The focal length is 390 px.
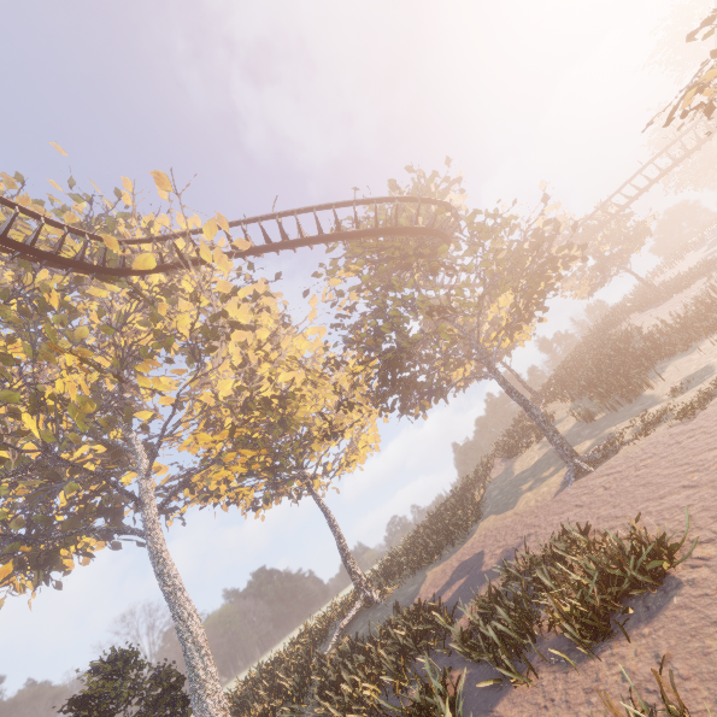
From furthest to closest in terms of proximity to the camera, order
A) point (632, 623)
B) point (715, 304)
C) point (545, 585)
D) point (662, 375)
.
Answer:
point (715, 304) → point (662, 375) → point (545, 585) → point (632, 623)

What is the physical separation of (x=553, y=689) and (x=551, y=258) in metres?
17.6

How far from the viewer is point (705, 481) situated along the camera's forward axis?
10.3 m

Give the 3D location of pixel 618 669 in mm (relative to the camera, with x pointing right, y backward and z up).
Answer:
(4767, -6873, -5684)

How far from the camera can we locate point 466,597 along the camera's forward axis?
14.9 metres

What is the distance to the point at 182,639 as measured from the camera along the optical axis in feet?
57.1

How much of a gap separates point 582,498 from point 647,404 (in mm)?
7961

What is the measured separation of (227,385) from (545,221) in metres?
20.1

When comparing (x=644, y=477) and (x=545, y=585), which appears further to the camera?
(x=644, y=477)

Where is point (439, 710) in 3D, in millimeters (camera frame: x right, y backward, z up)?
(1856, -8682, -8041)

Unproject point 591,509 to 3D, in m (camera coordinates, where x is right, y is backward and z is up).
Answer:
(8.64, -14.02, -5.58)

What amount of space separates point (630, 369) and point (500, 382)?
37.2ft

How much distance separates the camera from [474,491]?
28731 mm

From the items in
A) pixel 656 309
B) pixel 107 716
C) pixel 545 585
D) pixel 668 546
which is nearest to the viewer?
pixel 668 546

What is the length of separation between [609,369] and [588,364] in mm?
5951

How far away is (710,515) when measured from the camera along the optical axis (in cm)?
881

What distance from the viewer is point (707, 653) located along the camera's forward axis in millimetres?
6142

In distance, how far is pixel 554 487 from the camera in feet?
62.2

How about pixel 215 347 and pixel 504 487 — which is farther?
pixel 504 487

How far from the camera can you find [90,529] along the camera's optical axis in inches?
789

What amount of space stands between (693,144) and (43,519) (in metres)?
76.3

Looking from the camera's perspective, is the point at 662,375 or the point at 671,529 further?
the point at 662,375

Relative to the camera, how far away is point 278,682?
20143 mm
